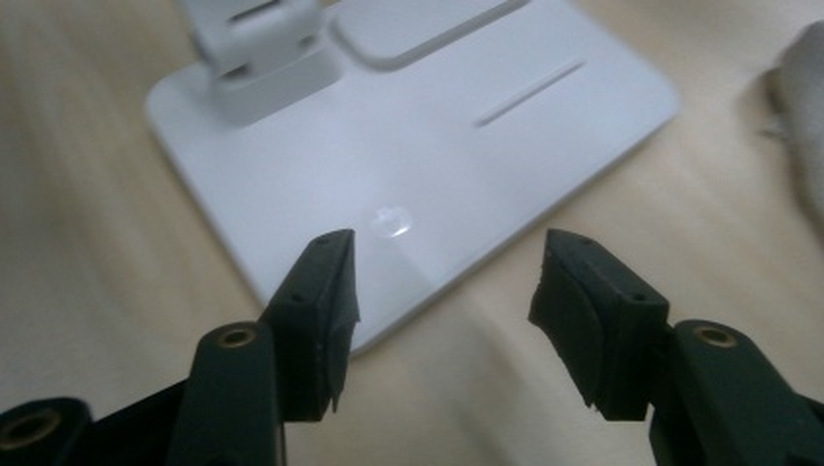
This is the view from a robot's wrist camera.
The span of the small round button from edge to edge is 13 mm.
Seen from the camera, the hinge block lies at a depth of 132 mm.
